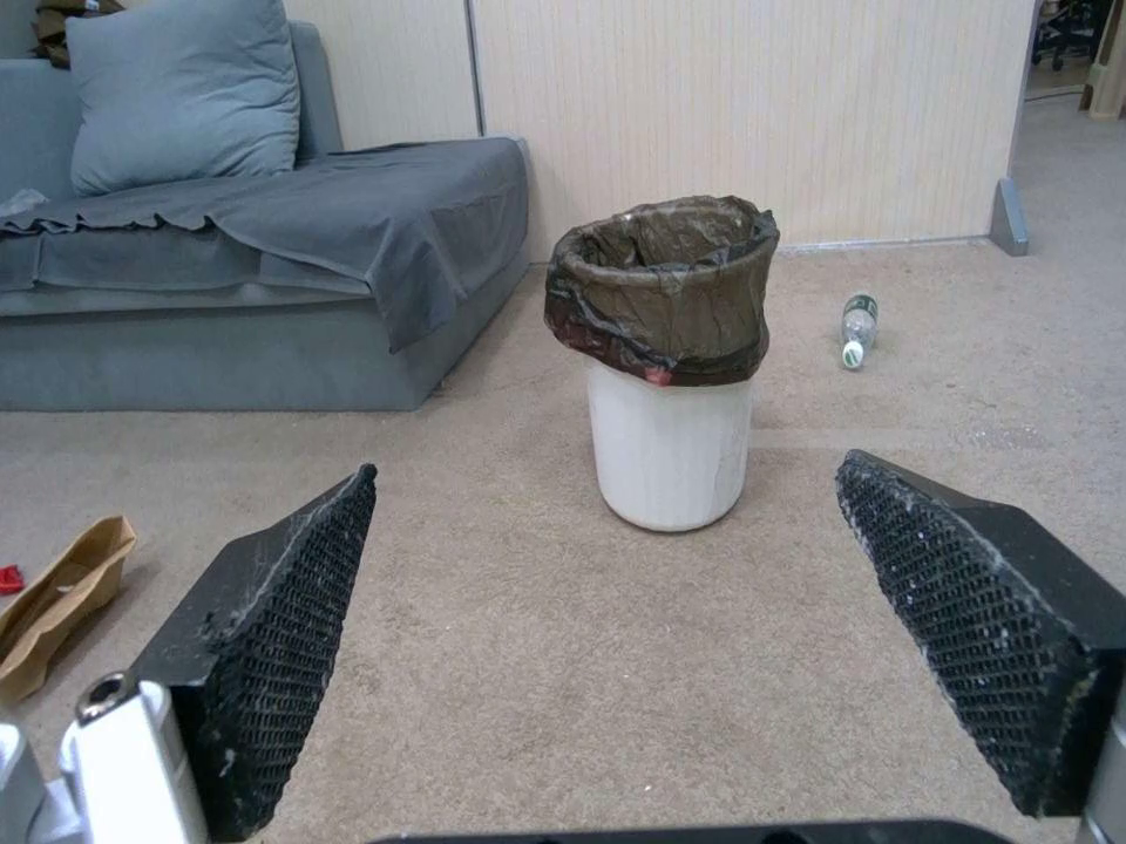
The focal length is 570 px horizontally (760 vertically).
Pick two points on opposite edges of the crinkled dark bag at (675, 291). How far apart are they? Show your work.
Physical size ≈ 24.3 cm
Opposite edges: (545, 291), (765, 291)
Size in the image = 765 - 545 = 220 px
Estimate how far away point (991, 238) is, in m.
1.371
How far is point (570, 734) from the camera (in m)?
0.488
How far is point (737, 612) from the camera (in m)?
0.576
